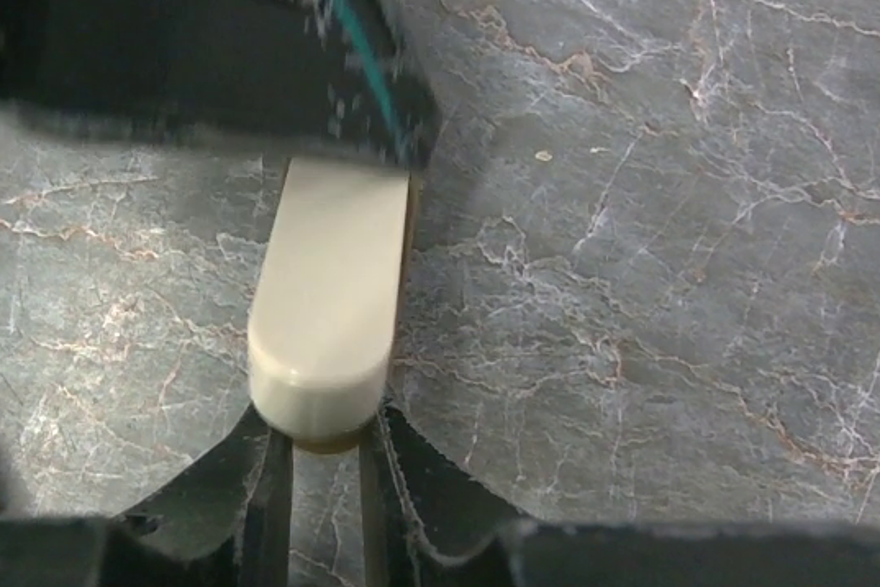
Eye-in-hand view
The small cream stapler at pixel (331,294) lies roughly forty-three millimetres from the fingertips.
